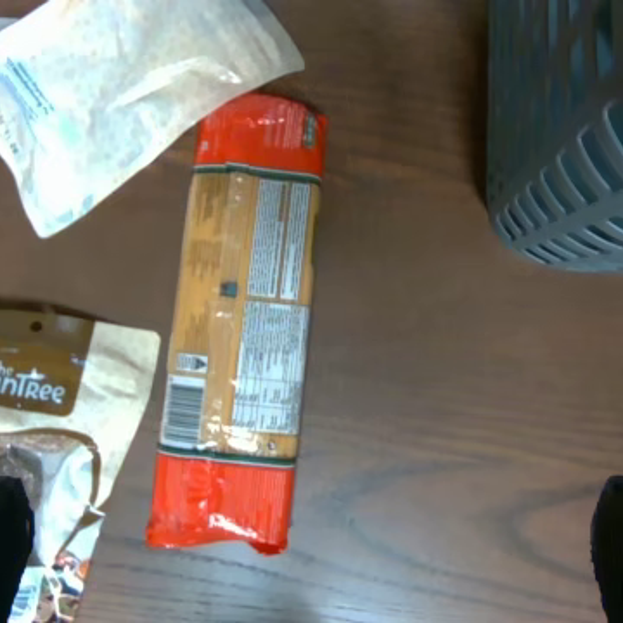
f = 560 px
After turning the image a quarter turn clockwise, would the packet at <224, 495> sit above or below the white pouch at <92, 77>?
Below.
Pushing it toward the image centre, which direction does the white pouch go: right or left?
Right.
